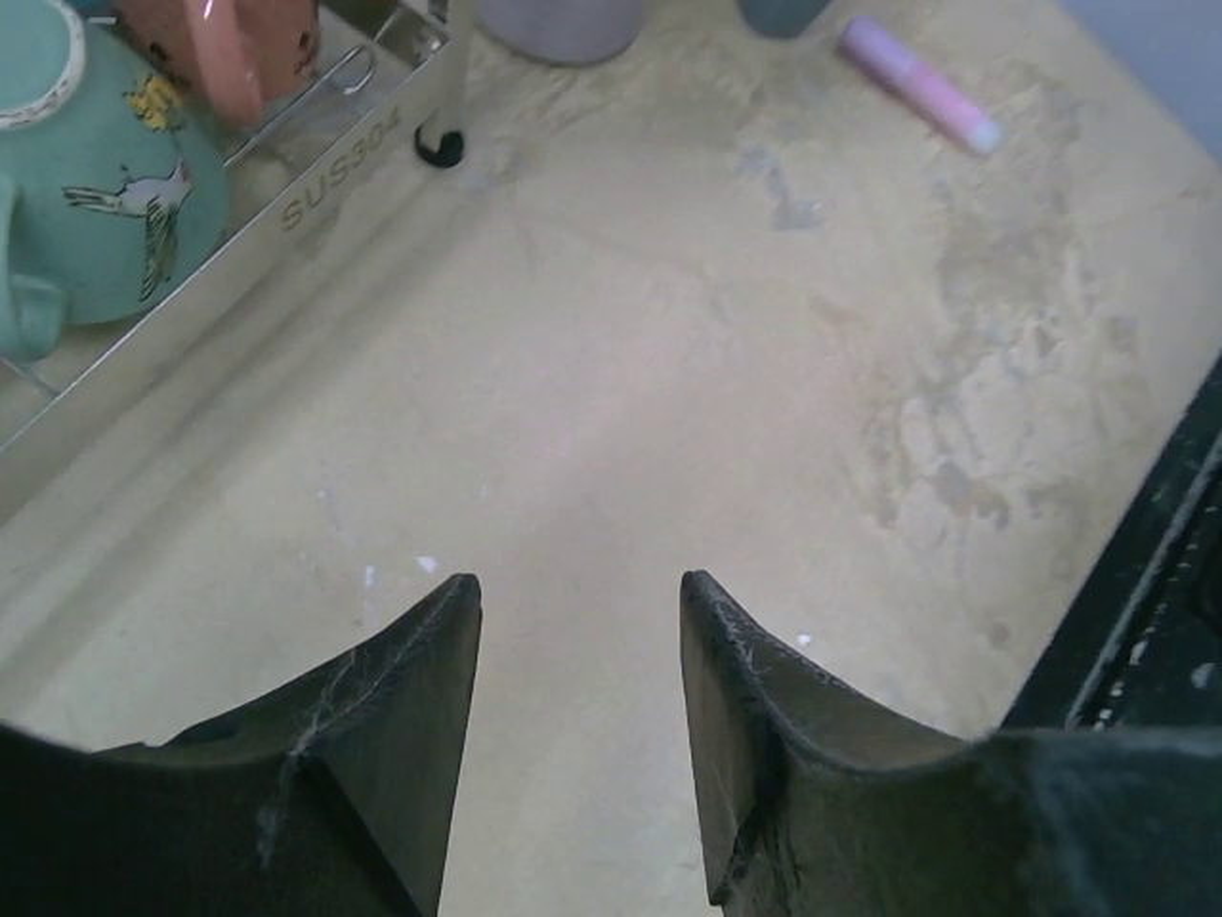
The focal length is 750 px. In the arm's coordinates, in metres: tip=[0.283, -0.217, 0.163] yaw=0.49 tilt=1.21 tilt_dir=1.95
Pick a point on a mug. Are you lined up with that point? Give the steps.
Mug: at (111, 180)
Going straight down, the gripper lands at: (488, 666)
Gap right in the image ≈ -0.125 m
Gap up in the image ≈ 0.121 m
Image right, in the arm's axes = (cos(yaw), sin(yaw)) = (cos(0.49), sin(0.49)) = (0.882, 0.471)
Image up, in the arm's axes = (-sin(yaw), cos(yaw)) = (-0.471, 0.882)
Move = gap right × image right + gap up × image up = -0.125 × (0.882, 0.471) + 0.121 × (-0.471, 0.882) = (-0.167, 0.048) m
Goal = tip + move = (0.283, -0.217) + (-0.167, 0.048) = (0.116, -0.169) m
Distance to move = √((-0.167)² + 0.048²) = 0.174 m
Lined up (within 0.02 m)? 0.174 ≥ 0.02, so no
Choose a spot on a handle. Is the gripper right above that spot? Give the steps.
Handle: at (226, 58)
Going straight down, the gripper lands at: (488, 666)
Gap right in the image ≈ -0.102 m
Gap up in the image ≈ 0.166 m
Image right, in the arm's axes = (cos(yaw), sin(yaw)) = (cos(0.49), sin(0.49)) = (0.882, 0.471)
Image up, in the arm's axes = (-sin(yaw), cos(yaw)) = (-0.471, 0.882)
Move = gap right × image right + gap up × image up = -0.102 × (0.882, 0.471) + 0.166 × (-0.471, 0.882) = (-0.168, 0.098) m
Goal = tip + move = (0.283, -0.217) + (-0.168, 0.098) = (0.115, -0.119) m
Distance to move = √((-0.168)² + 0.098²) = 0.194 m
Lined up (within 0.02 m)? 0.194 ≥ 0.02, so no
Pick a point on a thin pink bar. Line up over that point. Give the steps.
Thin pink bar: at (867, 42)
Going straight down, the gripper lands at: (488, 666)
Gap right in the image ≈ 0.204 m
Gap up in the image ≈ 0.370 m
Image right, in the arm's axes = (cos(yaw), sin(yaw)) = (cos(0.49), sin(0.49)) = (0.882, 0.471)
Image up, in the arm's axes = (-sin(yaw), cos(yaw)) = (-0.471, 0.882)
Move = gap right × image right + gap up × image up = 0.204 × (0.882, 0.471) + 0.370 × (-0.471, 0.882) = (0.006, 0.422) m
Goal = tip + move = (0.283, -0.217) + (0.006, 0.422) = (0.289, 0.205) m
Distance to move = √(0.006² + 0.422²) = 0.422 m
Lined up to begin with (within 0.02 m)? 0.422 ≥ 0.02, so no
